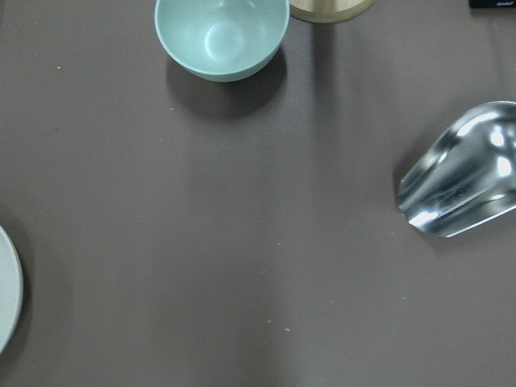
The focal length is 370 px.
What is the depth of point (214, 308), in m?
0.373
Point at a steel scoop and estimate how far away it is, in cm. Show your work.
Position in the image: (459, 185)
Edges: (457, 121), (457, 234)
Apparent size = 234 - 121 = 113 px
True size ≈ 10.8 cm
Depth = focal length * true size / apparent size = 370 * 10.8 / 113 = 35.4 cm
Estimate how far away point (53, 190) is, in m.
0.405
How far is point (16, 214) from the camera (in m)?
0.403
